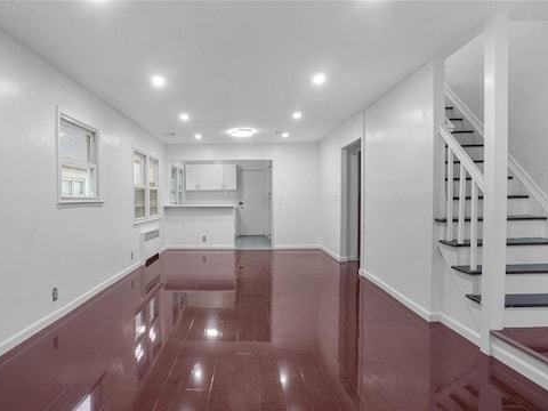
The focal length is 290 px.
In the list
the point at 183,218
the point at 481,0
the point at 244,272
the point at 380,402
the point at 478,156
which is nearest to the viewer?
the point at 380,402

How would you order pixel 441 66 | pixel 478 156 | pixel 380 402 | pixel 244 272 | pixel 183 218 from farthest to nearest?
pixel 183 218 → pixel 244 272 → pixel 478 156 → pixel 441 66 → pixel 380 402

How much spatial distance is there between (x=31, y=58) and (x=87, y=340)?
2.49 metres

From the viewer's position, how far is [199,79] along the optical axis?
3.06 meters

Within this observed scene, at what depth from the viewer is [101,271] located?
11.2 ft

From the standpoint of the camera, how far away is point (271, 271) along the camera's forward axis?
4.84 metres

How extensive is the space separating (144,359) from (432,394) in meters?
1.92

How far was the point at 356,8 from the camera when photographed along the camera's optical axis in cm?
206

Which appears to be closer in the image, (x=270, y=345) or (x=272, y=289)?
(x=270, y=345)

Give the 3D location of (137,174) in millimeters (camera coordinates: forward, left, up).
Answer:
(5260, 2652, 604)

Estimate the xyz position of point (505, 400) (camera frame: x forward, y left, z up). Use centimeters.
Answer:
(183, -131, -112)

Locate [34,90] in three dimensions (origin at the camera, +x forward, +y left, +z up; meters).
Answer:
(2.33, 2.14, 1.03)

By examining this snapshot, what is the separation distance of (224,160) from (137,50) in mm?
4389

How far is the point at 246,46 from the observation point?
8.03ft

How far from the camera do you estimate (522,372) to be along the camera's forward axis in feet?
6.78

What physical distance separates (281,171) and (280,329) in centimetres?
454

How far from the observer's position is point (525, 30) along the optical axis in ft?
10.3

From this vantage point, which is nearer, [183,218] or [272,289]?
[272,289]

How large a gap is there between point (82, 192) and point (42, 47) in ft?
5.44

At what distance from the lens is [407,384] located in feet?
6.42

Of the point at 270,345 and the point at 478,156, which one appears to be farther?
the point at 478,156

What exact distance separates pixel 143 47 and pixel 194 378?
2.63 metres

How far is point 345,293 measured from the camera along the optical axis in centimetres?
379
